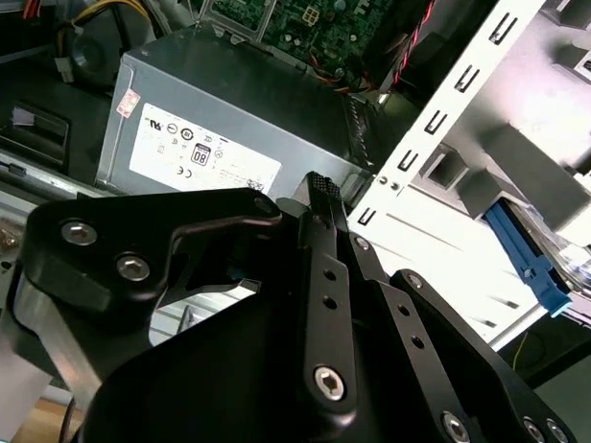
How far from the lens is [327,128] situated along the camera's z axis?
0.232m

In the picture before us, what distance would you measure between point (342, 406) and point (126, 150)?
192 millimetres

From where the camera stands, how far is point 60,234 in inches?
2.79

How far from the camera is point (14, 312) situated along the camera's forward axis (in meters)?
0.077

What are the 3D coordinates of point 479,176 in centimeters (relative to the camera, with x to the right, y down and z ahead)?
(17.7, -4.3, 36.5)

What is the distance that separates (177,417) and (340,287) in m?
0.048

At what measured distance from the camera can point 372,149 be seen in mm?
238

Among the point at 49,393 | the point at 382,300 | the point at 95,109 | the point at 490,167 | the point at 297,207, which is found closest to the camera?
the point at 382,300

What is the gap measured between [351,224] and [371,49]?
0.118 m

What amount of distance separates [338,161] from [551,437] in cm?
15.2

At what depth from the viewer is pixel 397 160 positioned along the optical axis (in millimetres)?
187

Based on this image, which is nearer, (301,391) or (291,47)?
(301,391)

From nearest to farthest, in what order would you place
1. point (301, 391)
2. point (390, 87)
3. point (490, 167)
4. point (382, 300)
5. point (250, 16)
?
point (301, 391), point (382, 300), point (390, 87), point (250, 16), point (490, 167)

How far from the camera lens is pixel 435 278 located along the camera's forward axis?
1.474 feet

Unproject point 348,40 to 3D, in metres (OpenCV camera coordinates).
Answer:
(0.042, -0.142, 0.298)

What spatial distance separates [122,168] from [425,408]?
0.201 m

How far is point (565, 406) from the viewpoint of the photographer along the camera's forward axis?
65.21 inches

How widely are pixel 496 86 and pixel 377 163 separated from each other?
180 mm

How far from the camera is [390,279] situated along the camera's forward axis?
121 mm

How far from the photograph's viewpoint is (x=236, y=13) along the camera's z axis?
290 mm

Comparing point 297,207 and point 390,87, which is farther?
point 390,87

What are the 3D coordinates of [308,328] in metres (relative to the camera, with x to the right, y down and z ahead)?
(0.002, 0.021, 0.073)
